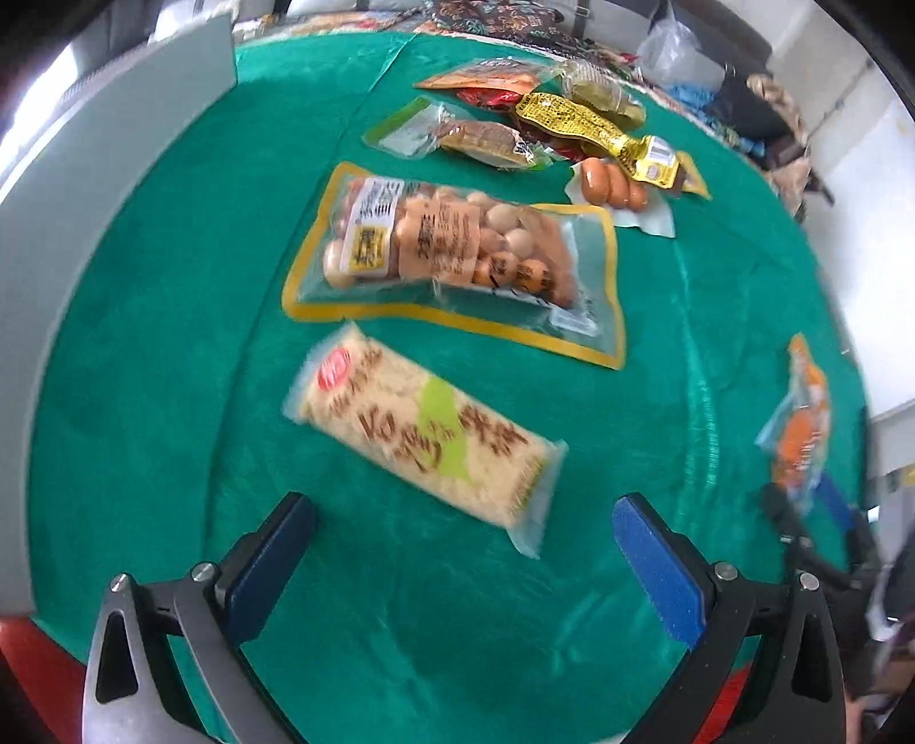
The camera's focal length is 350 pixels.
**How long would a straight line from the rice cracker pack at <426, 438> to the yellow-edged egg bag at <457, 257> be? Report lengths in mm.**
71mm.

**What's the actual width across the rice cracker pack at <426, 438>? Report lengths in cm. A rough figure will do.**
4cm.

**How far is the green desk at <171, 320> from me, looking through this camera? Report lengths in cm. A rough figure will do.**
12cm.

